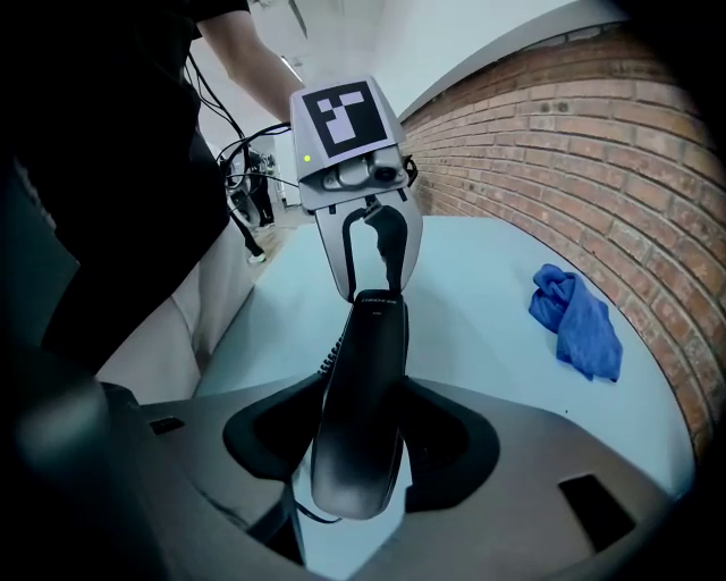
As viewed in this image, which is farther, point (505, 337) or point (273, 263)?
point (273, 263)

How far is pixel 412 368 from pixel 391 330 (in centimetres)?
7.5

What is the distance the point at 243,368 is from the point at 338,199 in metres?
0.216

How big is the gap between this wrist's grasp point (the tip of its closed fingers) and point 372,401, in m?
0.023

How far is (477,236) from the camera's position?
0.420 metres

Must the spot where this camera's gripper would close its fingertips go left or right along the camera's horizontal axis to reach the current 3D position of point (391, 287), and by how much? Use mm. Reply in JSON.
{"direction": "right", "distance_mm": 38}

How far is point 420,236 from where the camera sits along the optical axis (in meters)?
0.173

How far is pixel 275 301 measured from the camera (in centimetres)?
26.4

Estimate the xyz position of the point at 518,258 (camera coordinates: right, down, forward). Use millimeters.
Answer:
(374, -76, 325)

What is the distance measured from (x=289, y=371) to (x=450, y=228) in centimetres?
53.3

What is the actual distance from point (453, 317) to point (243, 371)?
0.274m

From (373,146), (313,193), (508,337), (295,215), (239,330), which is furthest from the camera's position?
(295,215)

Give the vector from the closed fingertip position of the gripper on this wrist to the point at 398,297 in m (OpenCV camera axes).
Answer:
(0.036, -0.046, 0.033)

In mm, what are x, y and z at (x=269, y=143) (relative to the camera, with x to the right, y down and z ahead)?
(-2433, -3812, 3333)

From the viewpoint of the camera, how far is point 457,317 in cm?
21.4

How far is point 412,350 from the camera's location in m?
0.184

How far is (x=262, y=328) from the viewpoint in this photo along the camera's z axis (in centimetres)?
22.0

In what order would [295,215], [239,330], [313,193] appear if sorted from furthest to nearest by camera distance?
[295,215] > [239,330] > [313,193]

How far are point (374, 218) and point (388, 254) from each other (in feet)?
0.151

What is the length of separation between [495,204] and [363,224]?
1.974ft

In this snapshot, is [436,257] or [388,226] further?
[436,257]

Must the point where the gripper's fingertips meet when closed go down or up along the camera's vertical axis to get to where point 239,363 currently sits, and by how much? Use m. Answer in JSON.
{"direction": "down", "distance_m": 0.039}

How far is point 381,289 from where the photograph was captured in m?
0.170

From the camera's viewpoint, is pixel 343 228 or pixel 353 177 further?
pixel 343 228

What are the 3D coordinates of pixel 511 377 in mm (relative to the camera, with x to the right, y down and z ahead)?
(160, 95, 140)

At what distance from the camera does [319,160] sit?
0.339 feet

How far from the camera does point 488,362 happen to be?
0.520 ft
